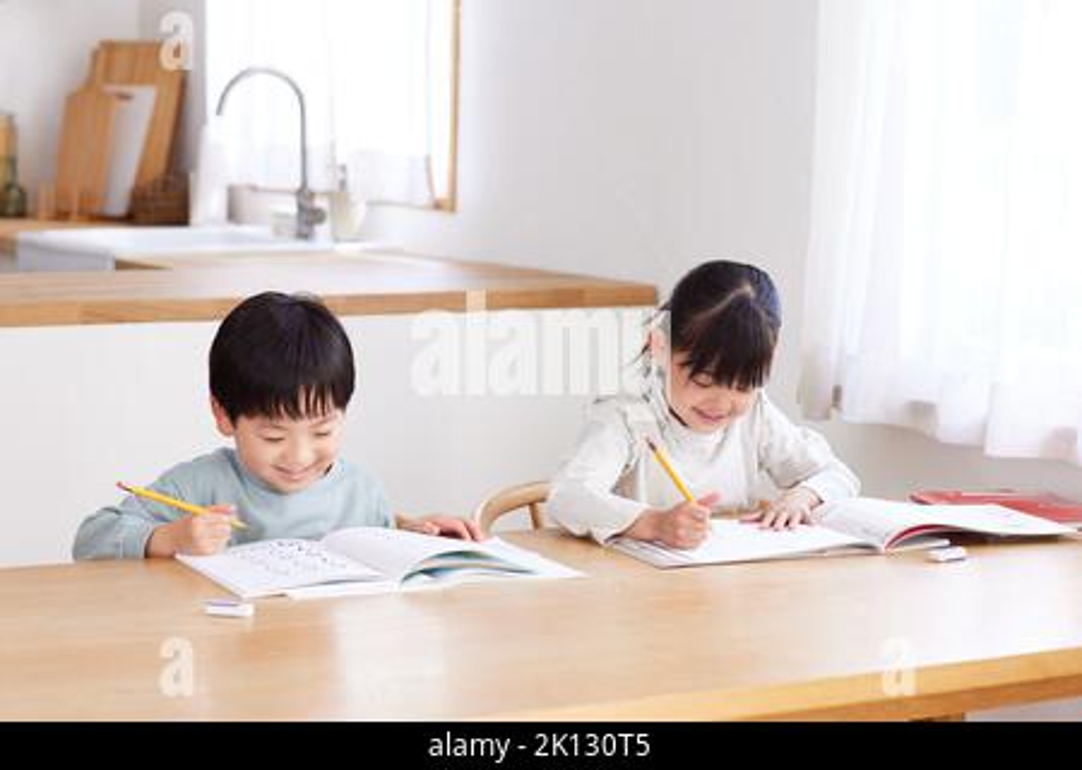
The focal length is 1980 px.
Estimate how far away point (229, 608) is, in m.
1.76
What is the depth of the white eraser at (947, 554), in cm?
212.3
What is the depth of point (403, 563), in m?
1.95
